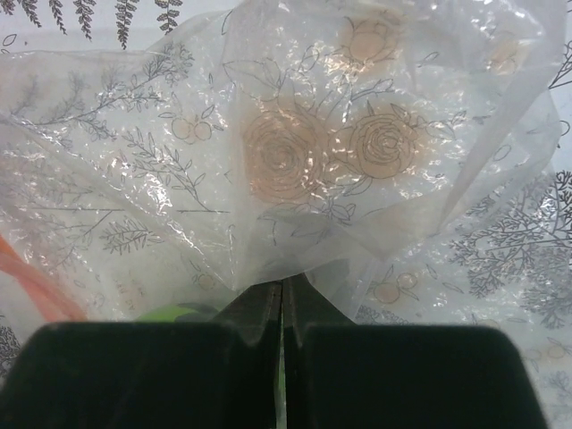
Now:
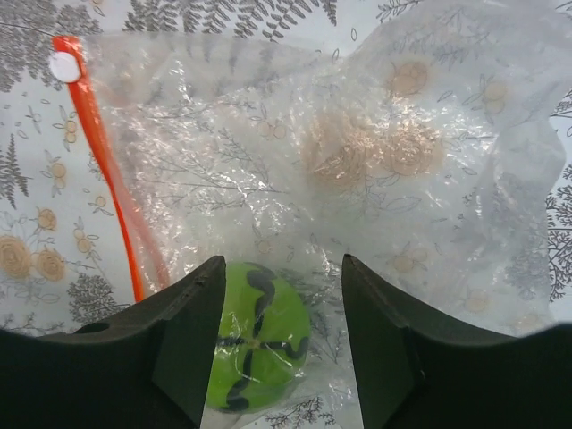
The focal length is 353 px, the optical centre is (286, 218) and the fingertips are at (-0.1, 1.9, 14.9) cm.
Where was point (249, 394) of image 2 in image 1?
out of view
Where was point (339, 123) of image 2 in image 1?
[281, 113]
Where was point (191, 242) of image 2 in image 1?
[114, 283]
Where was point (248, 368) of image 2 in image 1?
out of view
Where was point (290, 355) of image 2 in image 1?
out of view
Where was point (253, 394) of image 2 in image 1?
out of view
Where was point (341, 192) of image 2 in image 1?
[296, 207]
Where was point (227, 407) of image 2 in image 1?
out of view
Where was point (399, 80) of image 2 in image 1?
[359, 42]
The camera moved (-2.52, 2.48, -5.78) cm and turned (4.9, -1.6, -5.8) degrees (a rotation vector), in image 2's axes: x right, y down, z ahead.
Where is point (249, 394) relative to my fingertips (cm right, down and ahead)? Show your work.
In image 1: out of view, so can't triangulate
Depth ≈ 16.6 cm
Right of the camera = (x − centre x) × depth ÷ focal length = (249 − 286) × 16.6 ÷ 353 = -1.7 cm
Down from the camera = (y − centre y) × depth ÷ focal length = (394 − 218) × 16.6 ÷ 353 = 8.3 cm
From the fingertips = (right, down, depth) − fingertips = (-1.7, 8.3, 16.6) − (-0.1, 1.9, 14.9) = (-1.6, 6.4, 1.7) cm
Between the fingers? no
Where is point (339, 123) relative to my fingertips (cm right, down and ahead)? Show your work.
In image 1: (281, 113)
Lens distortion: small
Without the rotation = (281, 113) rotated by (-4.9, 1.6, 5.8) degrees = (300, 146)
Disparity in x = 300 − 339 = -39 px
Pixels from centre = 300 − 286 = 14 px
Depth = (focal length × move right − pixels from centre × move ahead) ÷ disparity = (353 × (-2.52) − 14 × (-5.78)) ÷ (-39) = (-889.56 − (-80.92)) ÷ (-39) = -808.64 ÷ (-39) = 20.7 cm
Right of the camera = (x − centre x) × depth ÷ focal length = (339 − 286) × 20.7 ÷ 353 = 3.1 cm
Down from the camera = (y − centre y) × depth ÷ focal length = (123 − 218) × 20.7 ÷ 353 = -5.6 cm
From the fingertips = (right, down, depth) − fingertips = (3.1, -5.6, 20.7) − (-0.1, 1.9, 14.9) = (3.2, -7.5, 5.8) cm
Between the fingers? no
